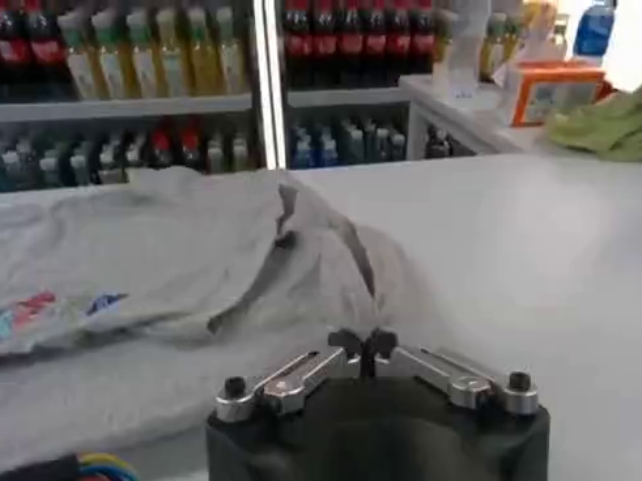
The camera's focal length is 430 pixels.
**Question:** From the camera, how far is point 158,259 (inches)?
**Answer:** The depth is 13.8 inches.

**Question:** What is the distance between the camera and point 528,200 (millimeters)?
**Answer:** 453 millimeters from the camera.

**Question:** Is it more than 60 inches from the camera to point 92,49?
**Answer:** No

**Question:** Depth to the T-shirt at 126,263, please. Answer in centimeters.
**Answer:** Around 34.5 centimeters.

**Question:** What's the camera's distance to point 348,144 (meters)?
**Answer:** The camera is 1.282 meters from point 348,144.

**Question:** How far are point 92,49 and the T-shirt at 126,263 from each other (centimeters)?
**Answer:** Somewhere around 97.6 centimeters.

